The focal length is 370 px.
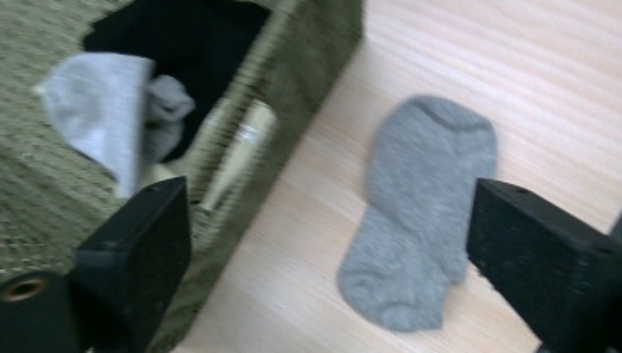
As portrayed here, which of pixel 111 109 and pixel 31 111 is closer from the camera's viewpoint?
pixel 111 109

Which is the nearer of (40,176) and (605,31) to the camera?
(605,31)

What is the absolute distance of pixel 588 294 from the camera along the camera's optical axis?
0.207 ft

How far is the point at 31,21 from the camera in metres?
0.295

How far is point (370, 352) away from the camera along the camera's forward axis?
24.2 centimetres

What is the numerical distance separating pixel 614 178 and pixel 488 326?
11.6cm

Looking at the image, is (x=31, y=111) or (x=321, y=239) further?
(x=31, y=111)

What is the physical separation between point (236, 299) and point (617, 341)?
228mm

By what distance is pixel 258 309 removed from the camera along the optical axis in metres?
0.255

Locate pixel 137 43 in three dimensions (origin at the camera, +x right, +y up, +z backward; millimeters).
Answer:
(-112, 86, -233)

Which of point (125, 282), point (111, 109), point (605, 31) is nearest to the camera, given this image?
point (125, 282)

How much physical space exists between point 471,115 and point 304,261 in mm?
144

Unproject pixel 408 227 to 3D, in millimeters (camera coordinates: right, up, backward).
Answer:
(62, -33, -239)

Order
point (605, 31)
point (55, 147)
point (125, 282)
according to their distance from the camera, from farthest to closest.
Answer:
1. point (55, 147)
2. point (605, 31)
3. point (125, 282)

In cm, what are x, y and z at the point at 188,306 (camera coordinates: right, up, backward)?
(-7.5, -7.9, -22.4)

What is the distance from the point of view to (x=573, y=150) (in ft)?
0.755

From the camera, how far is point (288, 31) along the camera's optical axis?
5.69 inches

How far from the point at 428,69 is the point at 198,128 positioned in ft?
0.514

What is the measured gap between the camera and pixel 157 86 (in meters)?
0.225

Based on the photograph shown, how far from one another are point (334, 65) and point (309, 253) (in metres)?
0.124

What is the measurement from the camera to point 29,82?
11.47 inches

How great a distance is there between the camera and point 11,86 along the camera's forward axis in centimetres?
29.4

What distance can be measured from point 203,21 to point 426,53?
15.1 centimetres
